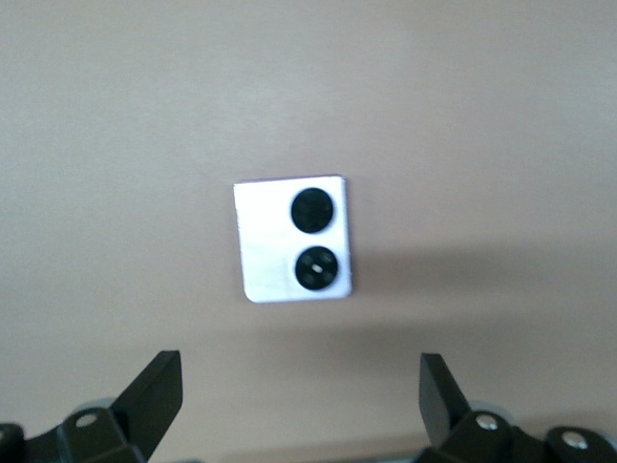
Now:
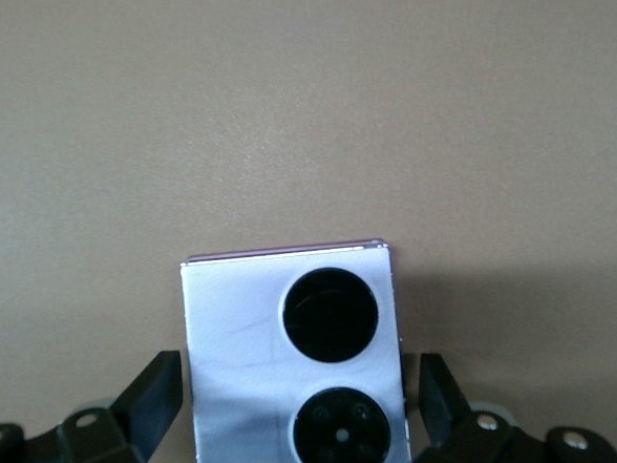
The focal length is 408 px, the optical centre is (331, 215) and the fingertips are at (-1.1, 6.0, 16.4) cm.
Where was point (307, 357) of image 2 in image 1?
[301, 231]
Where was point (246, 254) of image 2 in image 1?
[269, 180]
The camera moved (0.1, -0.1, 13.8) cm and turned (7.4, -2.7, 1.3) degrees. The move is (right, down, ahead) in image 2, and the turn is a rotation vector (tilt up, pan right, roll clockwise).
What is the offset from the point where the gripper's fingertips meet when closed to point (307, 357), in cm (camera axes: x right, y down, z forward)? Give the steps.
Match in image 1: (301, 231)
Lens distortion: small
Corrected for the turn = (301, 231) rotated by (-7.4, 2.7, -1.3) degrees = (321, 285)
Shift in y = 285 − 357 = -72 px
Pixels from centre = 285 − 215 = 70 px
Depth = (focal length × move down − pixels from centre × move ahead) / shift = (408 × (-0.1) − 70 × 13.8) / (-72) = (-40.8 − 966) / (-72) = -1006.8 / (-72) = 14.0 cm
Right of the camera = (x − centre x) × depth / focal length = (307 − 331) × 14.0 / 408 = -0.8 cm
Down from the camera = (y − centre y) × depth / focal length = (357 − 215) × 14.0 / 408 = 4.9 cm
From the fingertips = (right, down, depth) − fingertips = (-0.8, 4.9, 14.0) − (-1.1, 6.0, 16.4) = (0.3, -1.1, -2.4) cm
Is that point where the fingertips would close? maybe
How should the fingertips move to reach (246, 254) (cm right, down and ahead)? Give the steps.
Match in image 1: (269, 180)
Lens distortion: small
Corrected for the turn = (269, 180) rotated by (-7.4, 2.7, -1.3) degrees = (289, 234)
Shift in x = 289 − 246 = 43 px
Pixels from centre = 289 − 331 = -42 px
Depth = (focal length × move right − pixels from centre × move ahead) / shift = (408 × 0.1 − (-42) × 13.8) / 43 = (40.8 − (-579.6)) / 43 = 620.4 / 43 = 14.4 cm
Right of the camera = (x − centre x) × depth / focal length = (246 − 331) × 14.4 / 408 = -3.0 cm
Down from the camera = (y − centre y) × depth / focal length = (254 − 215) × 14.4 / 408 = 1.4 cm
From the fingertips = (right, down, depth) − fingertips = (-3.0, 1.4, 14.4) − (-1.1, 6.0, 16.4) = (-1.9, -4.6, -2.0) cm
Is that point where the fingertips would close? no
